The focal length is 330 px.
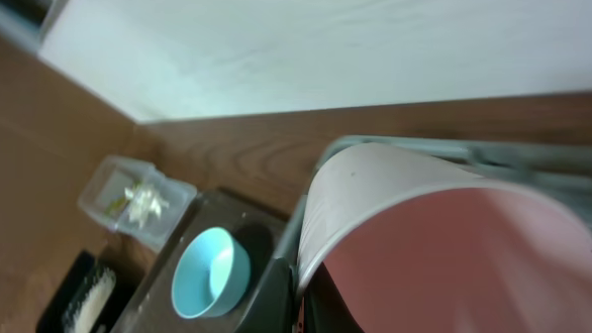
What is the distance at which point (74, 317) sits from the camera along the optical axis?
69.4cm

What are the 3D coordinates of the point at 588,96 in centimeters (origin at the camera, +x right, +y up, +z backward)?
(27.1, 6.5, -30.6)

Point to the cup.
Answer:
[446, 248]

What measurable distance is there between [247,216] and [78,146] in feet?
2.840

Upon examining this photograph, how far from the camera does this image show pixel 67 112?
1.041 m

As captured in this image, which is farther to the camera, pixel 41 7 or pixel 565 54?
pixel 41 7

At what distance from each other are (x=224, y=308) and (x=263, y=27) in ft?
1.198

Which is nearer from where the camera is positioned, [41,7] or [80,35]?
[80,35]

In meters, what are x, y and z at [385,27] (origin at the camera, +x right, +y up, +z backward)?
(0.093, 0.145, -0.340)

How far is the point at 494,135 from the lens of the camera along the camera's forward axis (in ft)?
1.118

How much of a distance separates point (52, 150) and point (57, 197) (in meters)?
0.151

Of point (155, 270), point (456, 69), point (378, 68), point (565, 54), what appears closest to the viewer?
point (565, 54)

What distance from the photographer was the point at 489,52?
12.38 inches

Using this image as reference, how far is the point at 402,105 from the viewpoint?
0.437 m

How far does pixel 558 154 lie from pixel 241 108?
0.560 metres

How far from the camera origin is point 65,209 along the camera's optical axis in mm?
1057

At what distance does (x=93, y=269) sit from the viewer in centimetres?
74.8

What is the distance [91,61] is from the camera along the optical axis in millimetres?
821
